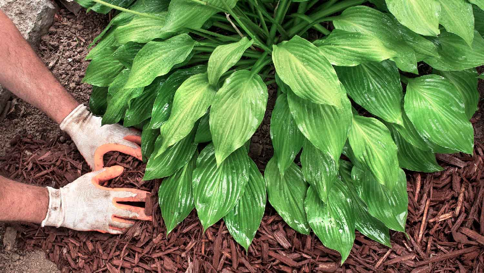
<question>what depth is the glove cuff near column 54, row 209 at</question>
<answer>Close to 101.4 centimetres.</answer>
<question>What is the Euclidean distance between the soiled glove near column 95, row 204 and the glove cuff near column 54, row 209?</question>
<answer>8.4 centimetres</answer>
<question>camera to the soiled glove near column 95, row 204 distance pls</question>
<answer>Roughly 101.5 centimetres from the viewpoint.</answer>
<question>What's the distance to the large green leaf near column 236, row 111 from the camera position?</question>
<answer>I'd estimate 84.1 centimetres.</answer>
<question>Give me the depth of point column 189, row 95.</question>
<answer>The depth is 88.3 centimetres.</answer>
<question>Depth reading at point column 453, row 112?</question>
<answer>Its depth is about 89.2 centimetres.</answer>
